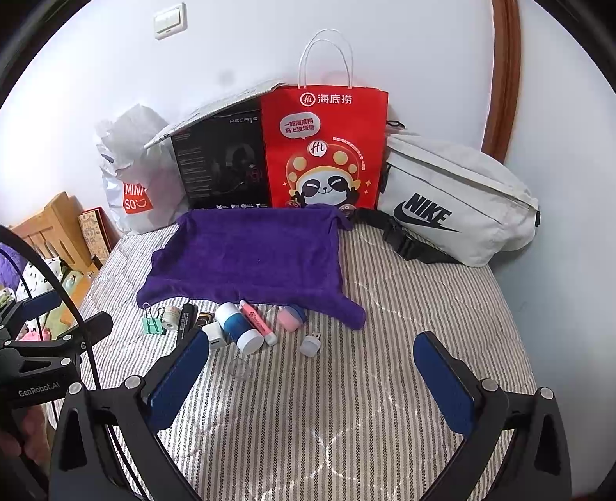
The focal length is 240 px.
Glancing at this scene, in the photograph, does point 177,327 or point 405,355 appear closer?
point 405,355

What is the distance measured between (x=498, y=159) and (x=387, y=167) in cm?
32.7

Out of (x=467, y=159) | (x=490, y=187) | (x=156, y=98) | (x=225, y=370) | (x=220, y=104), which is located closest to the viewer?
(x=225, y=370)

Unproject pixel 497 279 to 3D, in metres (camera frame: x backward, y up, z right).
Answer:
(-0.491, -0.071, 0.508)

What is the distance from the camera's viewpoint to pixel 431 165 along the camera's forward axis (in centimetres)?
37.8

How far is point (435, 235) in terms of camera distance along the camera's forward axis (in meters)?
0.416

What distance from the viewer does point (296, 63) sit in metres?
0.400

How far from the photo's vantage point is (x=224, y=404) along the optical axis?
0.244 metres

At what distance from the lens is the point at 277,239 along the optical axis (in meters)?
0.469

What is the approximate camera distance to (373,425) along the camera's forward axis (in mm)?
221

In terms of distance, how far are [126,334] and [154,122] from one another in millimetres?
510

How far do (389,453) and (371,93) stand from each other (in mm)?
539

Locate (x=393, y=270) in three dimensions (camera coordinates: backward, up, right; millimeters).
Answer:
(-407, -34, 152)

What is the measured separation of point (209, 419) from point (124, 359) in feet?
0.623

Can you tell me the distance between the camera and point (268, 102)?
0.368m

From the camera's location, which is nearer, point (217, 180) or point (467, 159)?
point (467, 159)

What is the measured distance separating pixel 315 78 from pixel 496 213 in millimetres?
444

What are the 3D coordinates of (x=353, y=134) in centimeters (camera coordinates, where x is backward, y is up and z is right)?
(-40.7, 21.8, 8.3)

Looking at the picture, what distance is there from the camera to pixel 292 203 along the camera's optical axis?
50.6 cm

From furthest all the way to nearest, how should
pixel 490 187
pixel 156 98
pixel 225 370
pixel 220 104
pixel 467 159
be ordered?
1. pixel 156 98
2. pixel 220 104
3. pixel 467 159
4. pixel 490 187
5. pixel 225 370

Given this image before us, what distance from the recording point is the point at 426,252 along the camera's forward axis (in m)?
0.408

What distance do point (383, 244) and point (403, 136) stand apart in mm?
218

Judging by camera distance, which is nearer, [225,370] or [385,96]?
[225,370]
